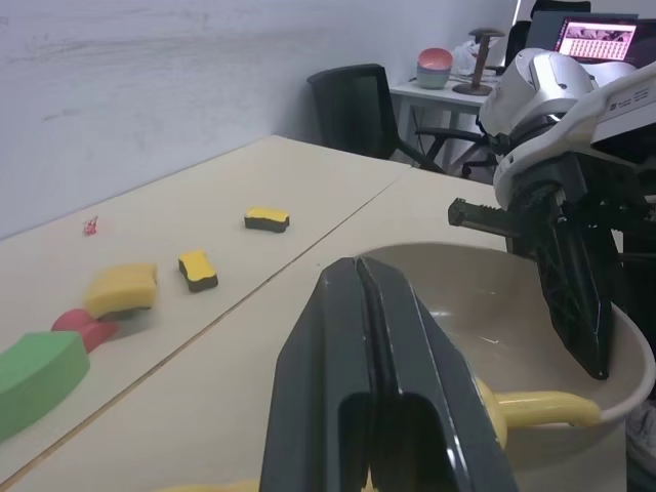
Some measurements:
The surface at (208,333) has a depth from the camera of 14 inches.
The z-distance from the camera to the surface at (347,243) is 20 inches.
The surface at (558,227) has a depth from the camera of 8 inches.
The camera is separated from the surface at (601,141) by 7 inches.
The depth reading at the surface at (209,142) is 31 inches.
